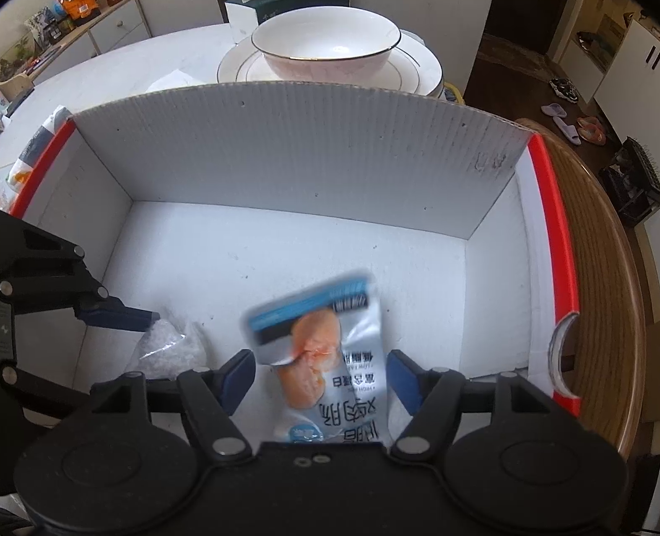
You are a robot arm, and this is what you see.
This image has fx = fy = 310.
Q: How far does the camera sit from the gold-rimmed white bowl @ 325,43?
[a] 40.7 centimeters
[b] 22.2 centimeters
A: [b] 22.2 centimeters
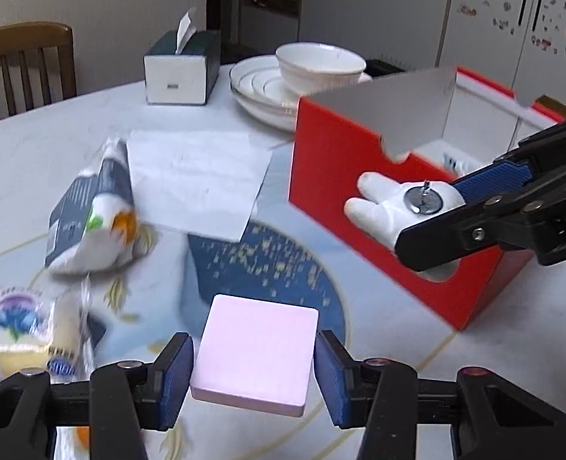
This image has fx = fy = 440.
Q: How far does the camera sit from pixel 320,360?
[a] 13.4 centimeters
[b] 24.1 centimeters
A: [a] 13.4 centimeters
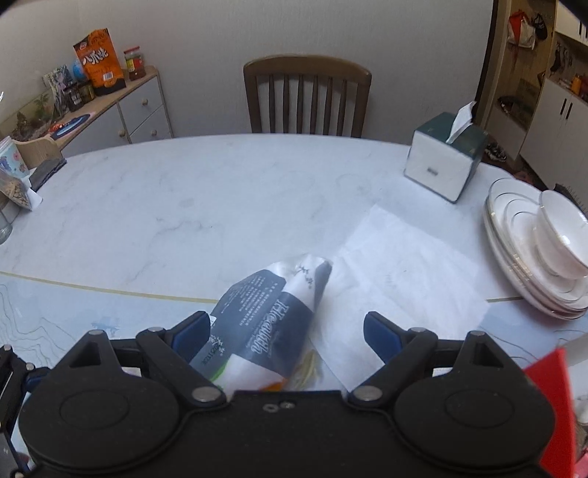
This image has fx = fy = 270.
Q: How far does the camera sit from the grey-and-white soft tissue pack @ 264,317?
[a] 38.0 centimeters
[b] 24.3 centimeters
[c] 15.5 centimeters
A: [c] 15.5 centimeters
